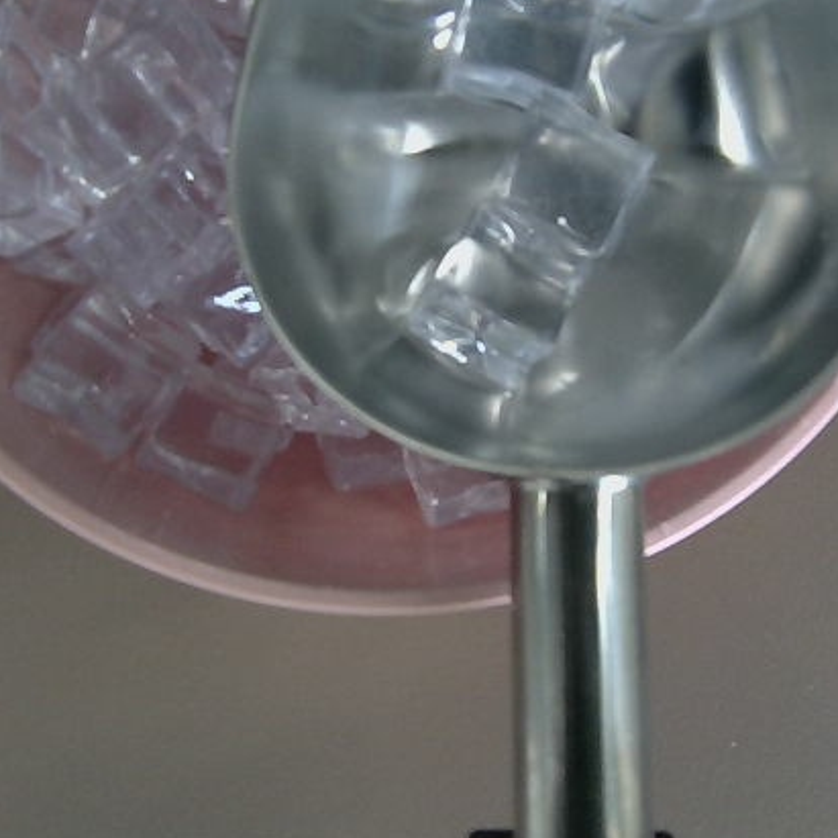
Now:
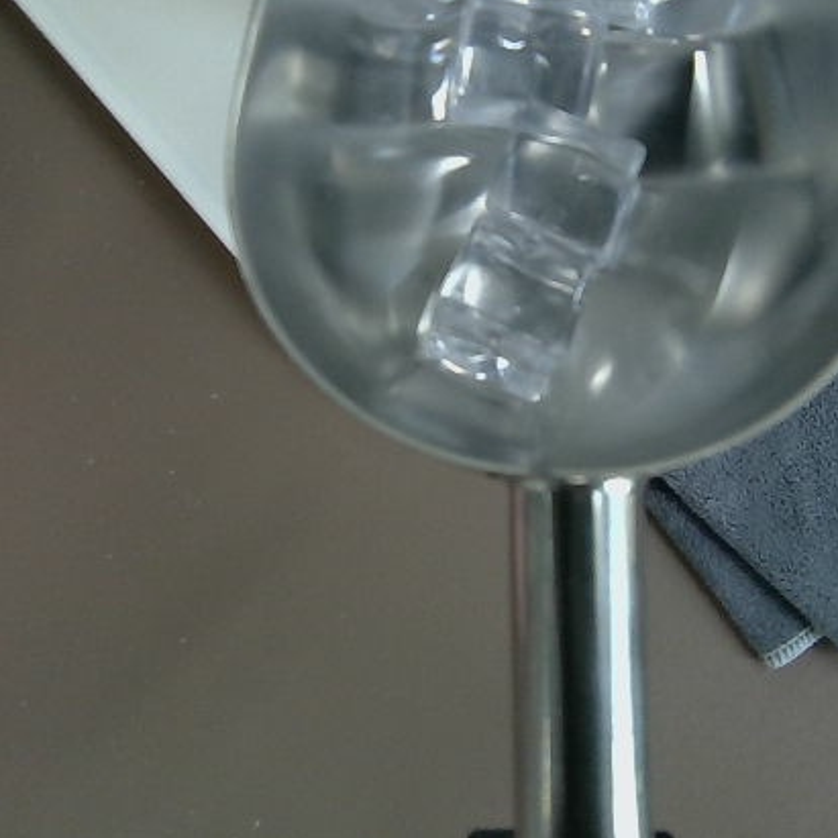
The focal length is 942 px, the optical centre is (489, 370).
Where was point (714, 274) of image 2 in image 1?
moved
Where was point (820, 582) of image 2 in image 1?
out of view
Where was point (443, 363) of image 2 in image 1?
moved
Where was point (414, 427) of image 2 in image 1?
moved
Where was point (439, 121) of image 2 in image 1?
moved
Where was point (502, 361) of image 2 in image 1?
moved
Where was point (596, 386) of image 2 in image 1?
moved
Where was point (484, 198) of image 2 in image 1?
moved
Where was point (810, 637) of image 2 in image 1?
out of view
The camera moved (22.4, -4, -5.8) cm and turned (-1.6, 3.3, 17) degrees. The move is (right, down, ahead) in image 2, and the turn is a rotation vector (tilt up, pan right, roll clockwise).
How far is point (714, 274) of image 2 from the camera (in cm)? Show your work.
In image 1: it moved, so can't triangulate
Depth by eye ≈ 16.7 cm
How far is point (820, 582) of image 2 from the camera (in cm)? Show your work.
In image 1: out of view, so can't triangulate
Depth by eye ≈ 31.6 cm
